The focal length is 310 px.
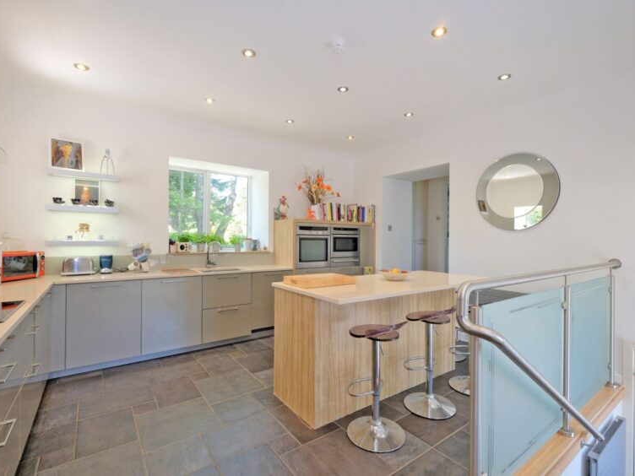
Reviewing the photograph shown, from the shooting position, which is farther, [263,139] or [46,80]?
[263,139]

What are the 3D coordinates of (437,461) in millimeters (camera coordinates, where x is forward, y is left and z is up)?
(1821, -713, -1321)

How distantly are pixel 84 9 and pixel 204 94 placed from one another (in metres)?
1.22

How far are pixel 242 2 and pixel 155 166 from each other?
2470mm

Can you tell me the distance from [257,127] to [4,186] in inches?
106

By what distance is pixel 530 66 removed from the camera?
2.64m

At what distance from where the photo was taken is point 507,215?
3442 millimetres

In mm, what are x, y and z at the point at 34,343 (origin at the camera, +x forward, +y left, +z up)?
(2099, 1900, -712)

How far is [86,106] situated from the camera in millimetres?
3399

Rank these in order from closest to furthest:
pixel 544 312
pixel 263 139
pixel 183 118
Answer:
pixel 544 312, pixel 183 118, pixel 263 139

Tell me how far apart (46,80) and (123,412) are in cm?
308

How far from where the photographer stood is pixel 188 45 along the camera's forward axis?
2.38 metres

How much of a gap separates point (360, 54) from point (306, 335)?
2.22 metres

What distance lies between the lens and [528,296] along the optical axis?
5.38 ft

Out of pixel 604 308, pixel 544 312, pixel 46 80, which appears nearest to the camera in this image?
pixel 544 312

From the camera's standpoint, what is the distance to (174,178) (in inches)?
168

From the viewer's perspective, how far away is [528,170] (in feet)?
10.7

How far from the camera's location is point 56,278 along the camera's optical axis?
295 cm

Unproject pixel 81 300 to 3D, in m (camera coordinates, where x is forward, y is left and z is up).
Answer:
(2.89, 2.18, -0.58)

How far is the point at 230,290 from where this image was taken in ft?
12.4

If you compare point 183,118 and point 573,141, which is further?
point 183,118

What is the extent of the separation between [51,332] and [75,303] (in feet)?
0.94
